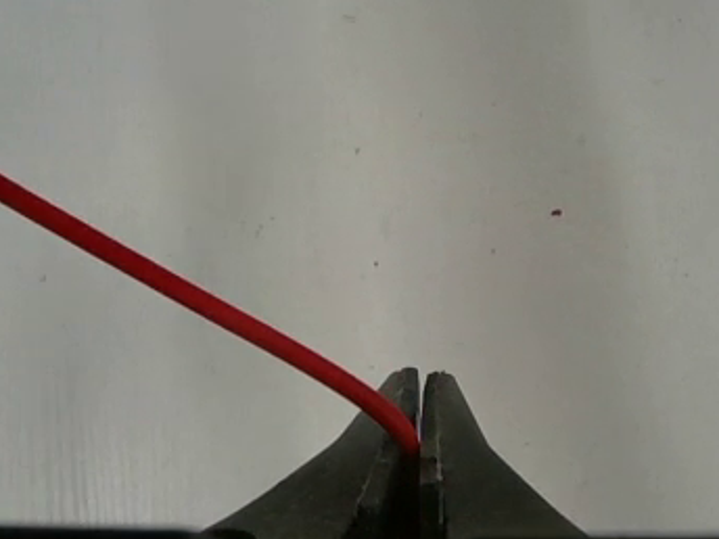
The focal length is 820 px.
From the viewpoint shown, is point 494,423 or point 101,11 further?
point 101,11

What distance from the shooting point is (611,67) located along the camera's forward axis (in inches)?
15.21

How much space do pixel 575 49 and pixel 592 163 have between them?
6.0 centimetres

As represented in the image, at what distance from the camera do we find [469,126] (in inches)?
14.66

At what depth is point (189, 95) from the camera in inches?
14.56

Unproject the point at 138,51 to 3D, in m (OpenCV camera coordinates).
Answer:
(-0.095, -0.095, 0.375)

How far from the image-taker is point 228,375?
1.094 ft

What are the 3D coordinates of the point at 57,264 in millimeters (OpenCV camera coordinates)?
(-120, -2, 344)

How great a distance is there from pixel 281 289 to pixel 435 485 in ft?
0.84

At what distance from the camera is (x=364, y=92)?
37.5 centimetres

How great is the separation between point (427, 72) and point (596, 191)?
0.312ft

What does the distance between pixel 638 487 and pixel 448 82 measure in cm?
19.9

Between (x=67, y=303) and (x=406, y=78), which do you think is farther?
(x=406, y=78)

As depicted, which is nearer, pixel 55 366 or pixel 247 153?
pixel 55 366

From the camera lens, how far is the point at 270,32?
0.38 meters

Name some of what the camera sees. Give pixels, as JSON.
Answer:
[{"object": "thin red cable", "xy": [101, 239]}]

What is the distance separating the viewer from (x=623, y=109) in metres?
0.38

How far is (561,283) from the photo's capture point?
0.35 meters
